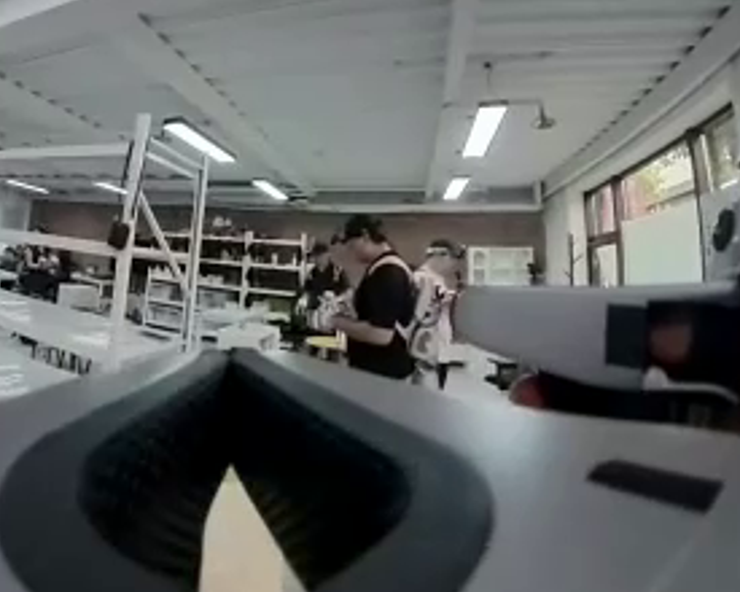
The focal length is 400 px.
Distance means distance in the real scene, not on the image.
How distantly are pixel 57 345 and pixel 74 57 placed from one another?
2355mm

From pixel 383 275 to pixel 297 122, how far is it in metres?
2.40

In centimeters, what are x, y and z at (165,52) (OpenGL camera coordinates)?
(-131.0, 160.1, -212.3)

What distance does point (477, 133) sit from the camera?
10.216ft

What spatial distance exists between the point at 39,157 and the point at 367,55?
2192 mm

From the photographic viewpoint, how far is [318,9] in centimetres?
193.2

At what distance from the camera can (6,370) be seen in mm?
1817

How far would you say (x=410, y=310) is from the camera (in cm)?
217.0

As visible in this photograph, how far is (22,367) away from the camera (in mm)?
1939

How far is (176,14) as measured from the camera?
5.927ft

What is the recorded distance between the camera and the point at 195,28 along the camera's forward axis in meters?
1.98

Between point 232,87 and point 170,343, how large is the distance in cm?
225.9

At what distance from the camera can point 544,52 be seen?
2.53m

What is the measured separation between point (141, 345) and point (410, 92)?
277.6 centimetres

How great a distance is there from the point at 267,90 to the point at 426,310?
7.162 ft

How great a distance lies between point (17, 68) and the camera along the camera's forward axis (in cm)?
213.5

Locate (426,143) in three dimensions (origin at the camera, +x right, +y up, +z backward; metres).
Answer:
(0.687, 1.624, -4.432)

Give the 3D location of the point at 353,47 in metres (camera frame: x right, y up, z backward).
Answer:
(-0.018, 1.608, -2.384)
